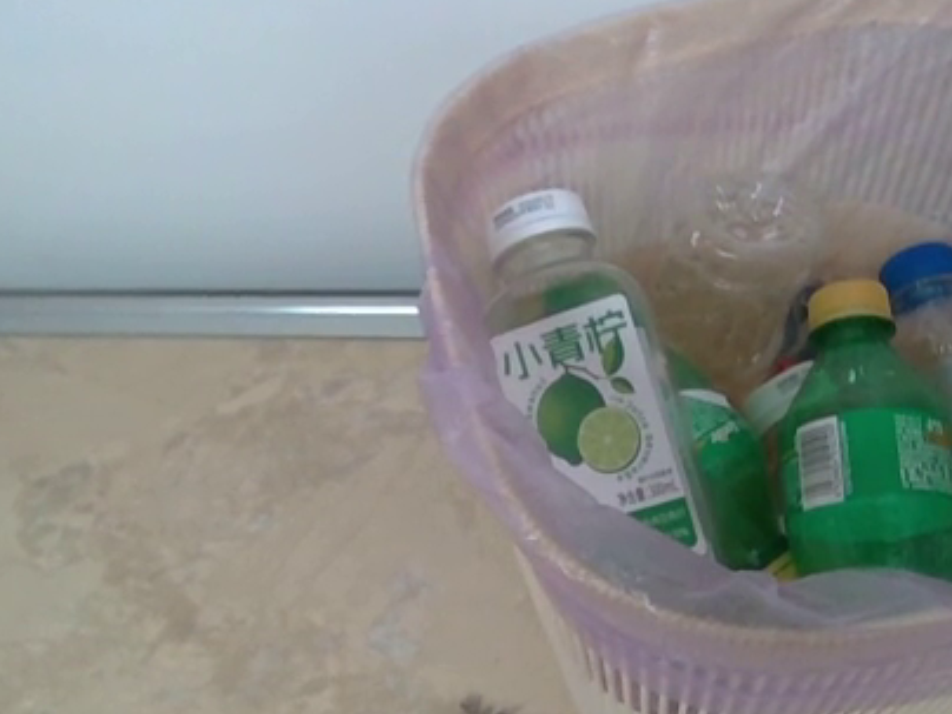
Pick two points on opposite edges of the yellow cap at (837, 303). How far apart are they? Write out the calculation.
Real span ~ 2.9 cm
Edges: (809, 307), (886, 297)
Span in the image = sqrt((886 - 809)**2 + (307 - 297)**2) = 78 px
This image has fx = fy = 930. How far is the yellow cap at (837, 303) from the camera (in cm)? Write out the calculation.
Depth = focal length * real span / span in the image = 930 * 2.9 / 78 = 34.6 cm
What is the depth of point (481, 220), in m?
0.337
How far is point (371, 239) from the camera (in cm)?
73.0
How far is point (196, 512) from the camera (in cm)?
60.8
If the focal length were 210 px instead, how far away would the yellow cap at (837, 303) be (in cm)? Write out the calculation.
Depth = focal length * real span / span in the image = 210 * 2.9 / 78 = 7.8 cm
